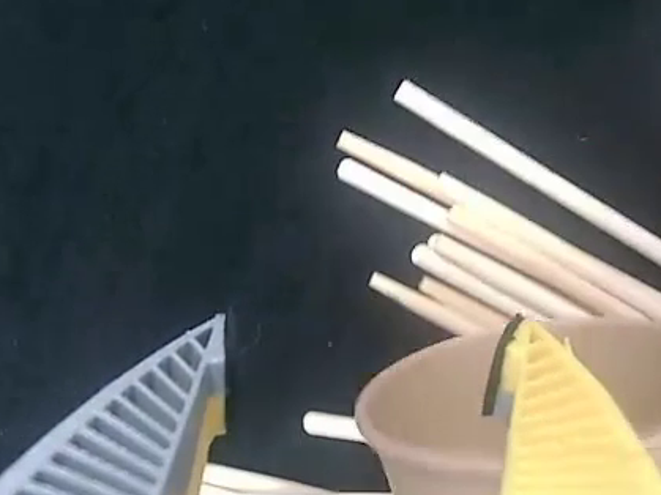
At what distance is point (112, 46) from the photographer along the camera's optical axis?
0.19 metres

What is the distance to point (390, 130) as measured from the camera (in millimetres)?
196

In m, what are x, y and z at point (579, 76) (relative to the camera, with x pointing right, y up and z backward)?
(0.068, 0.047, -0.199)

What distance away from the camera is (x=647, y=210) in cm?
19.8

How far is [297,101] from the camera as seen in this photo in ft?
0.64

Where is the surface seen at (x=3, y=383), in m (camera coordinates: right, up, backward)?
(-0.086, -0.036, -0.188)

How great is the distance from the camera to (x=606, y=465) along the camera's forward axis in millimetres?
93

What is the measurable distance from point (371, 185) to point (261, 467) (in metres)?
0.08

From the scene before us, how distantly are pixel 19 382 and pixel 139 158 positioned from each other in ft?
0.22

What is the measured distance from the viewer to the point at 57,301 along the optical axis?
19.0 cm

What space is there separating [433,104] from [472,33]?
23 mm

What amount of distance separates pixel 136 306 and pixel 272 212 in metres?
0.04

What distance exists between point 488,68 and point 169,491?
0.483 feet

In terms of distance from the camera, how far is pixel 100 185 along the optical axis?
192 millimetres

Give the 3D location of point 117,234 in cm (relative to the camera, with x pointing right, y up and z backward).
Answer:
(-5.7, 0.4, -19.2)

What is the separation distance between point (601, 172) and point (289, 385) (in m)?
0.10

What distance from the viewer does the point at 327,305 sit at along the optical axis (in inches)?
7.61

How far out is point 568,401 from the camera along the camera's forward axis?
0.352 feet
